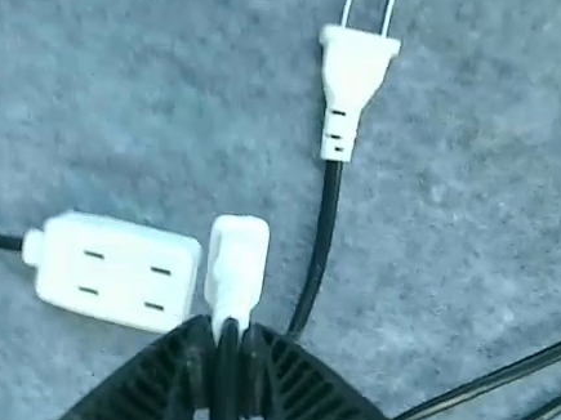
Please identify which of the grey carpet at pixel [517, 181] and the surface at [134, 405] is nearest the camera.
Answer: The surface at [134, 405].
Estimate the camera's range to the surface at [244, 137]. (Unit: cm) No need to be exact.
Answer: 19 centimetres.
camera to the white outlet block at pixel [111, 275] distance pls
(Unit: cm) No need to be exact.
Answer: 18 centimetres.
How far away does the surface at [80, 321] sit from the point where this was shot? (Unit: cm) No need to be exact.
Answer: 20 centimetres.
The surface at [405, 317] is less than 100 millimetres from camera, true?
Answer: No.
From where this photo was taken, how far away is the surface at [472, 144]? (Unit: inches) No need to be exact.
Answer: 7 inches.
